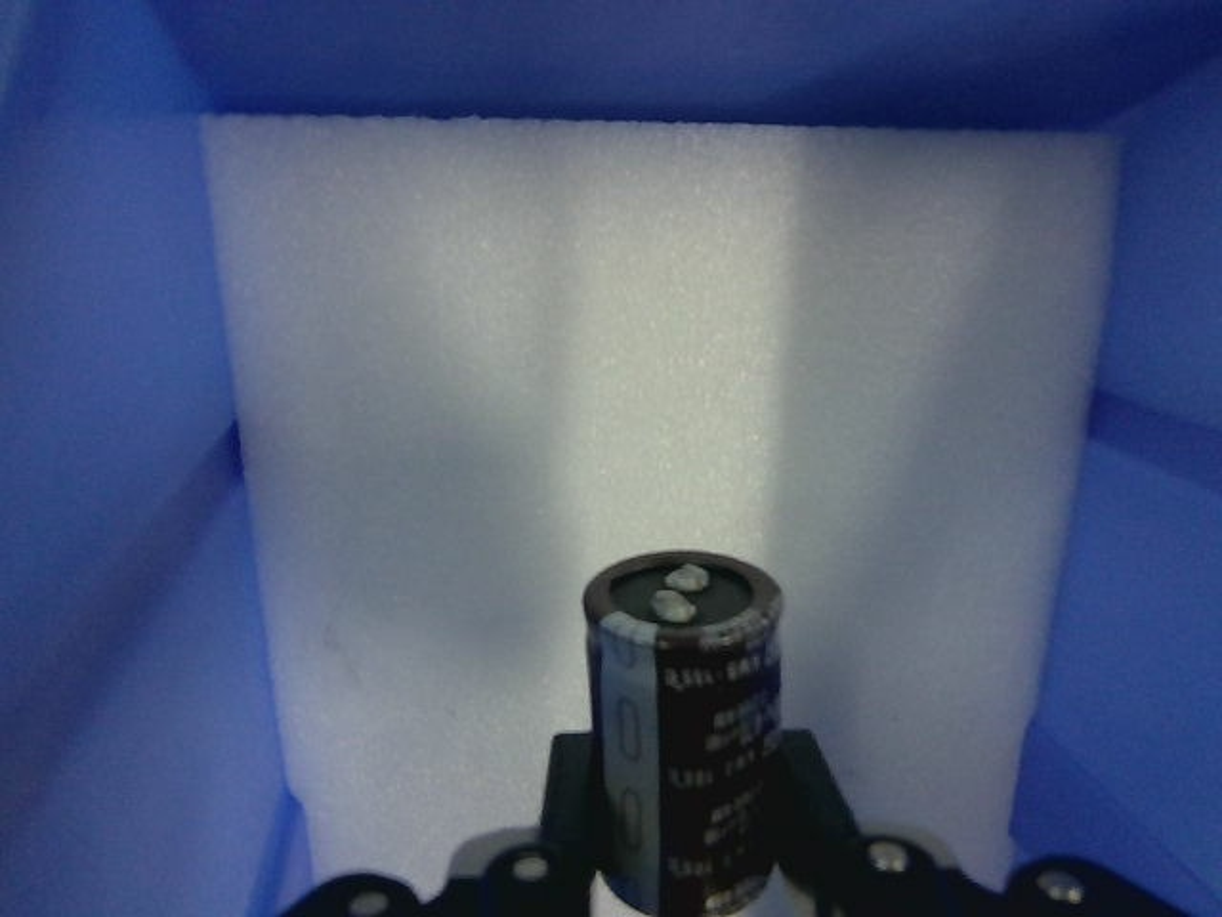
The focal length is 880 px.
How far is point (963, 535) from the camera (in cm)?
22.9
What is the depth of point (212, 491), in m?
0.179
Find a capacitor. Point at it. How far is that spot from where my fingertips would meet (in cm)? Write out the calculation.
Where the fingertips would meet: pixel (682, 784), depth ~ 16.0 cm
Capacitor: pixel (680, 621), depth ~ 13.6 cm
Ahead = object depth - fingertip depth = 13.6 - 16.0 = -2.4 cm
Right of the fingertips ~ -0.2 cm
Down from the fingertips ~ -3.4 cm
Total distance = sqrt(ahead**2 + right**2 + down**2) = sqrt((-2.4)**2 + (-0.2)**2 + (-3.4)**2) = 4.2 cm
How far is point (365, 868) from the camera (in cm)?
23.3
